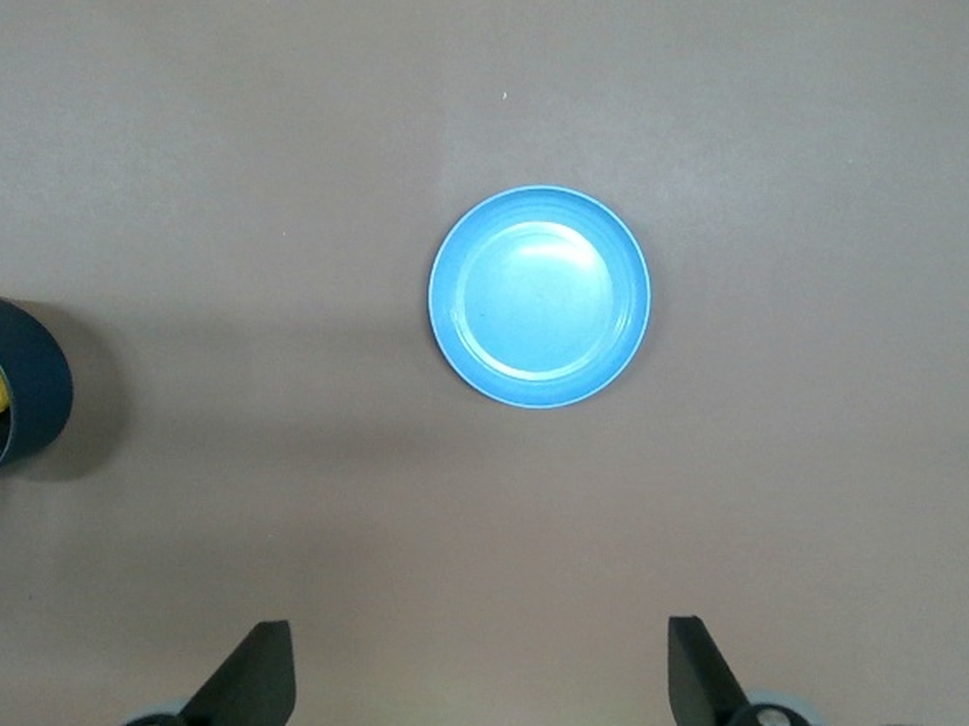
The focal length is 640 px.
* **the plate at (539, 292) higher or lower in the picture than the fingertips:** higher
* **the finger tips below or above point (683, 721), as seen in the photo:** above
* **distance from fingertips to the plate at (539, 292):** 0.44 metres
